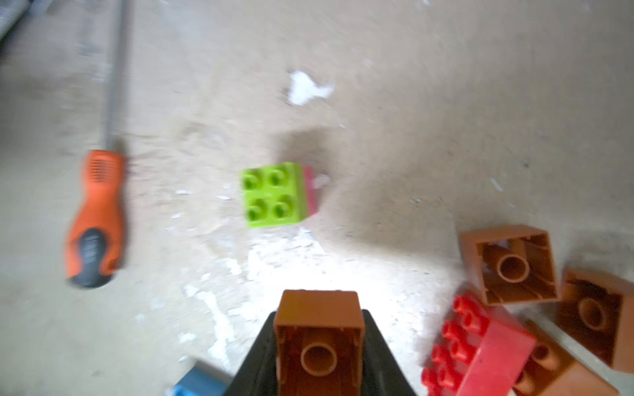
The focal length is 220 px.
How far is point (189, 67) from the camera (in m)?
0.178
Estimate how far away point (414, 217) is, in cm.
14.1
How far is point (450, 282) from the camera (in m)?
0.138
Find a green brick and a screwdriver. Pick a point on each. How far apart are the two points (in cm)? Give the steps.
Green brick: at (276, 205), depth ≈ 12.0 cm
Screwdriver: at (95, 237), depth ≈ 17.9 cm
Offset in the image plane ≈ 15.9 cm
Depth offset = 17.9 − 12.0 = 5.9 cm
Straight-line distance = √(offset in the image plane² + depth offset²) = √(15.9² + 5.9²) = 17.0 cm
